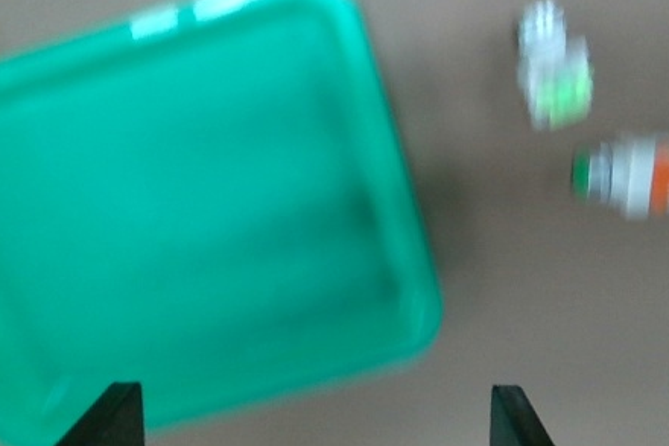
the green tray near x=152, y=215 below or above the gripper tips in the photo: above
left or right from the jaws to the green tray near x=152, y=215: left
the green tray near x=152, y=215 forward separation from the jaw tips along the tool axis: 23.4 cm
